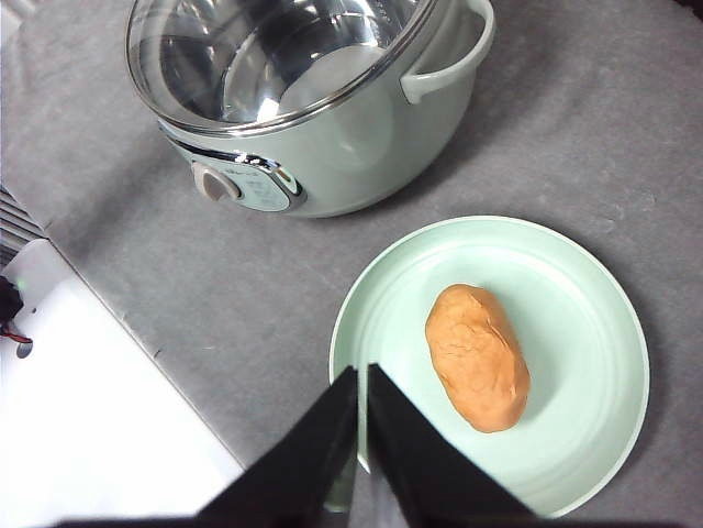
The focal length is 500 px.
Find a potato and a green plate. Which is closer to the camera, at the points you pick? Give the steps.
Potato: at (479, 365), depth ≈ 29.5 cm
Green plate: at (577, 327), depth ≈ 32.9 cm
Compare the depths: 29.5 < 32.9
Answer: potato
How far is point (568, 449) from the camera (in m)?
0.30
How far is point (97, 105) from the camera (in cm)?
57.8
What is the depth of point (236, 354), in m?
0.41
